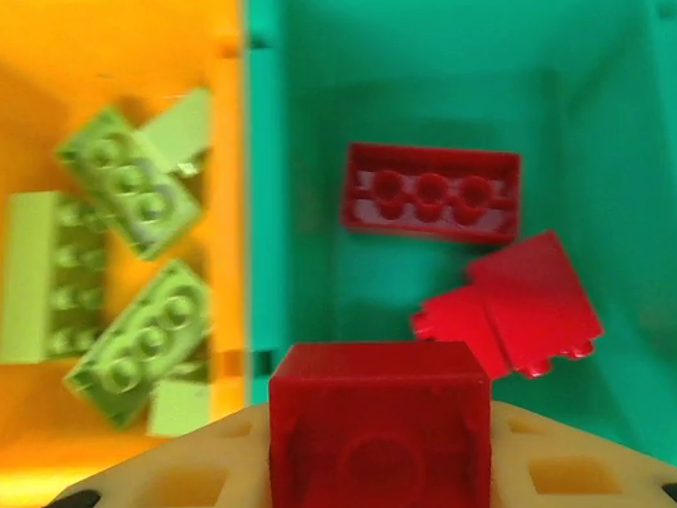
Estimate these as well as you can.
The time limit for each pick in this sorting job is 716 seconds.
Input: Quick check: how far is the green bin @ 453,1 from the red brick @ 379,444? In cm, please.
Output: 14 centimetres
Input: the depth at the green bin @ 453,1? In cm, please.
Output: 16 centimetres
Input: Looking at this photo, is the red brick @ 379,444 or point 130,387 farther from where the picture was taken?
Output: point 130,387
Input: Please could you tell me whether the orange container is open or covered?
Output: It is open at the top, with its contents visible.
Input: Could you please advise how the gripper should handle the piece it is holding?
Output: Keep a steady, moderate grip on its two opposite sides so it doesn't slip or twist.
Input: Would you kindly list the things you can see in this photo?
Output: There are two neighbouring containers, one orange and one green, with light green and red toy bricks, and gripper fingers at the bottom.
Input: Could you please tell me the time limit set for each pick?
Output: 716 seconds
